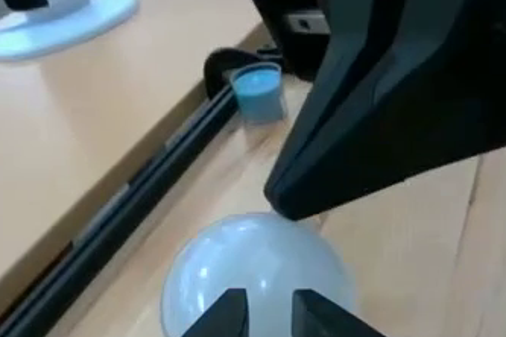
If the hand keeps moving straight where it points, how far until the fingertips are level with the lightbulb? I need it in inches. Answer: Approx. 1.0in
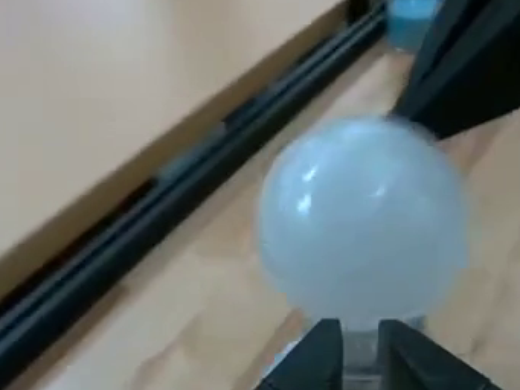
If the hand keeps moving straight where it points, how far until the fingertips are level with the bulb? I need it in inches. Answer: Approx. 0.7in
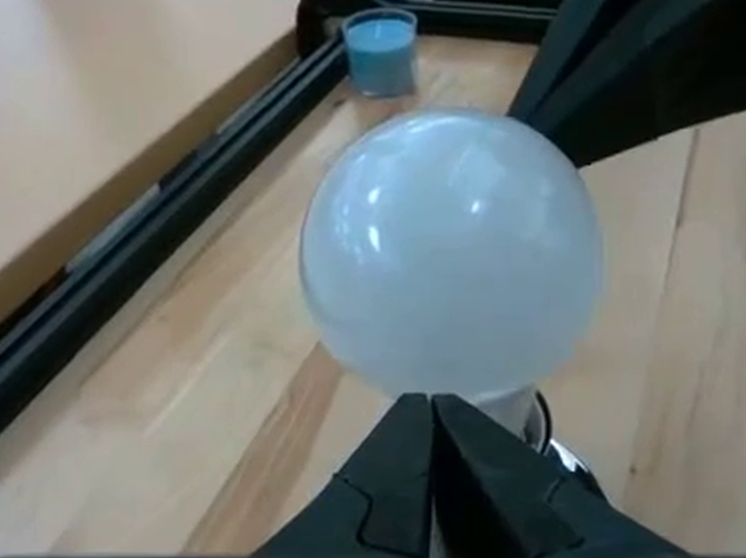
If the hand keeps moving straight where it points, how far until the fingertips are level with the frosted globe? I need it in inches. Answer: Approx. 0.5in
